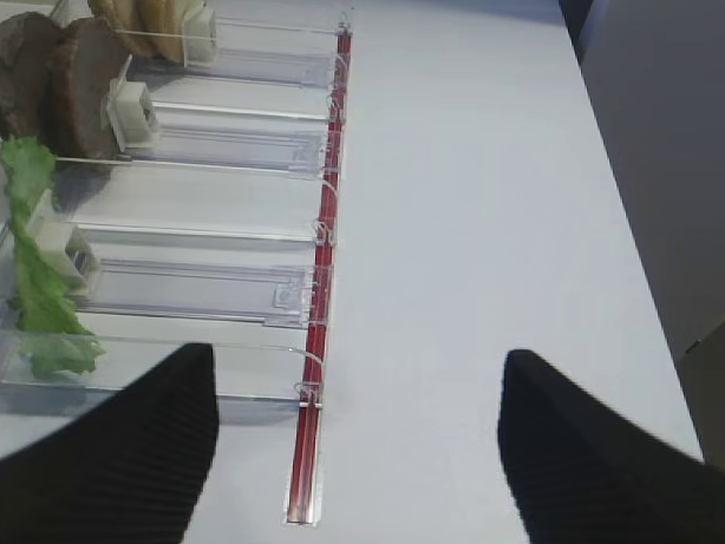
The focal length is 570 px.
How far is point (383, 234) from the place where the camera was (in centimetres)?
36.6

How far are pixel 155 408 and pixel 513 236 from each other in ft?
1.027

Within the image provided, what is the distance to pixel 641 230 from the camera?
0.719 meters

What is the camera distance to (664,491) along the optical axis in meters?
0.069

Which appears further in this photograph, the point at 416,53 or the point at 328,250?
the point at 416,53

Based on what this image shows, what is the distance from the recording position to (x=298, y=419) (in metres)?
0.292

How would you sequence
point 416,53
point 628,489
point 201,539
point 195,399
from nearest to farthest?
1. point 628,489
2. point 195,399
3. point 201,539
4. point 416,53

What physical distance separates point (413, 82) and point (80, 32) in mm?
243

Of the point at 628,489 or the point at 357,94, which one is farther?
the point at 357,94

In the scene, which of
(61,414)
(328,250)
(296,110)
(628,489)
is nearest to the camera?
(628,489)

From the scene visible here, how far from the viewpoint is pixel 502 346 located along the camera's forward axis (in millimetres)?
325

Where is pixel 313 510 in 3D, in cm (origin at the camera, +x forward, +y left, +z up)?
(26.9, 2.2, -10.9)

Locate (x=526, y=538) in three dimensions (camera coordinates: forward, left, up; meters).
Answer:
(0.268, -0.075, -0.122)

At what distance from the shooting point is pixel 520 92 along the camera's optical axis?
459 millimetres

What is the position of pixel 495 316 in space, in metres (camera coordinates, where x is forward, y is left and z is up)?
(0.335, -0.077, -0.026)

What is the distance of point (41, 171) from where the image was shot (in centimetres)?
28.0

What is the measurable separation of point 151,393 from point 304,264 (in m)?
0.255

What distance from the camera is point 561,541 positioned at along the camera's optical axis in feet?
0.303

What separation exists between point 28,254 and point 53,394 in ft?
0.273

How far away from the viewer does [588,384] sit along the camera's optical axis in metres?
0.316

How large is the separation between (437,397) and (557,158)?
0.212m

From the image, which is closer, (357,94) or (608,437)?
(608,437)
